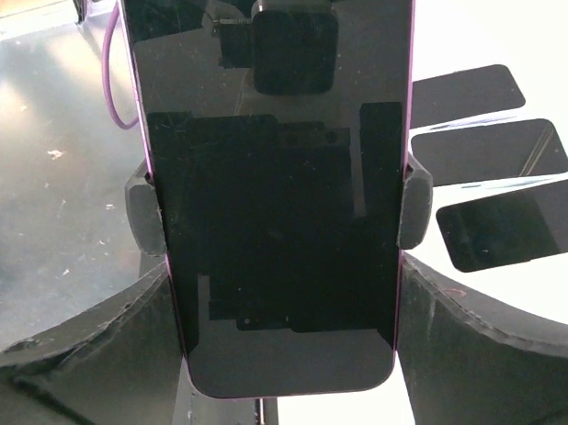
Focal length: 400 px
**Question:** How far back from the lens is the dark phone seen at column 516, row 227? [cm]
**Answer:** 37.5 cm.

**Question:** how much do we shift the wrist sideways to center the fingers on the dark phone seen at column 516, row 227
[cm]
**Answer:** 21.5 cm to the right.

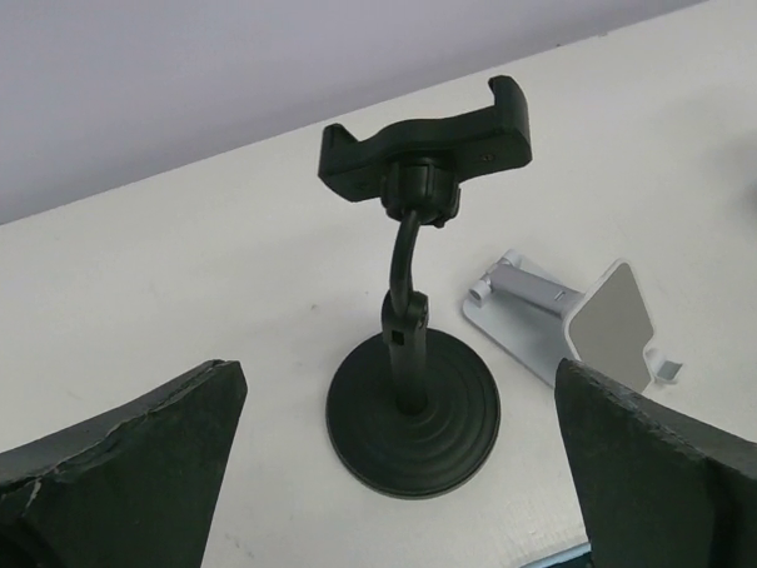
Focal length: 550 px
**Question:** How far back from the lens is the black clamp stand seen at column 414, row 407? [cm]
**Answer:** 33.4 cm.

**Question:** how much do we shift the wrist sideways to center the fingers on the black clamp stand seen at column 414, row 407
[cm]
**Answer:** 0.9 cm to the right.

